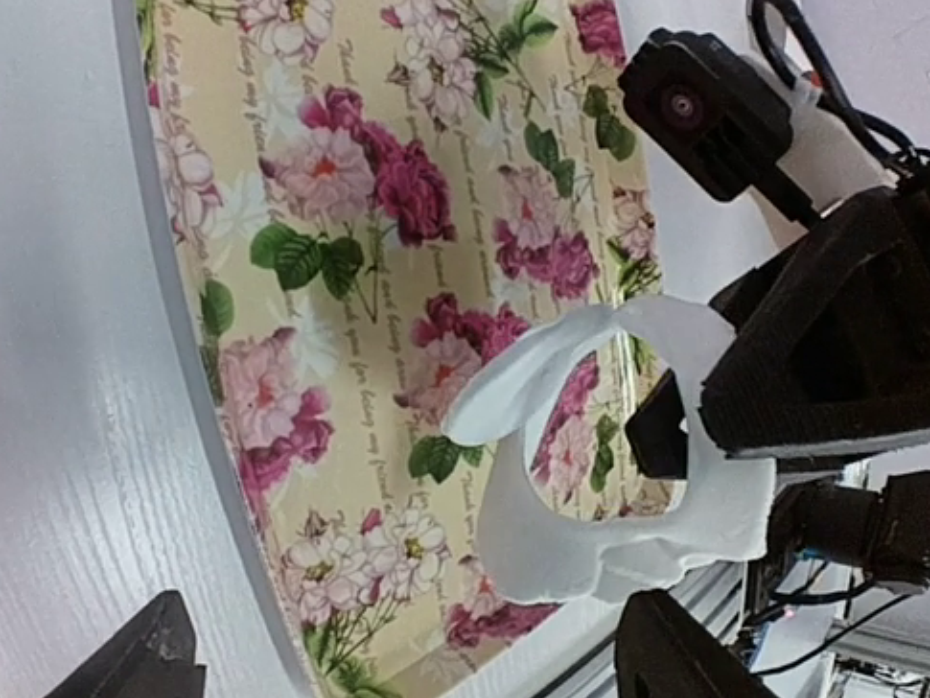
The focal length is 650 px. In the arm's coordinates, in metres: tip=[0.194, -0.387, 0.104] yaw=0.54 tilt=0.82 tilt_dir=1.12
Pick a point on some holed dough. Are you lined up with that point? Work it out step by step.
Holed dough: pixel (666, 541)
Spot straight below the gripper: (176, 473)
Gap right in the image ~ 0.075 m
Gap up in the image ~ -0.008 m
Image right, in the arm's axes = (cos(yaw), sin(yaw)) = (cos(0.54), sin(0.54)) = (0.858, 0.514)
Image up, in the arm's axes = (-sin(yaw), cos(yaw)) = (-0.514, 0.858)
Move = gap right * image right + gap up * image up = 0.075 * (0.858, 0.514) + (-0.008) * (-0.514, 0.858) = (0.068, 0.032) m
Target = tip + move = (0.194, -0.387) + (0.068, 0.032) = (0.262, -0.355) m
Length of the move = sqrt(0.068**2 + 0.032**2) = 0.075 m
Lined up (within 0.02 m)? 0.075 >= 0.02, so no
